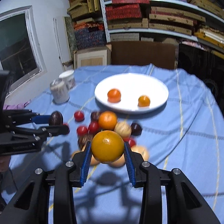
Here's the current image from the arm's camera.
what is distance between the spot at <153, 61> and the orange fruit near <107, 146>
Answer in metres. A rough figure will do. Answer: Somewhere around 1.33 m.
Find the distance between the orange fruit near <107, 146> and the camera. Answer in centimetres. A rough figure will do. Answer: It's roughly 10 cm from the lens.
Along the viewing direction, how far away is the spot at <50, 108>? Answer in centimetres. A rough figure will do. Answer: 38 cm from the camera.
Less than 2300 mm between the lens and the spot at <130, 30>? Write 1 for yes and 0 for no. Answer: 1
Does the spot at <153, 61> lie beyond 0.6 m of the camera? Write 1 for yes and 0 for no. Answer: 1
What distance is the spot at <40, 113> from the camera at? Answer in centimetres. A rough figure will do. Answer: Approximately 36 cm.
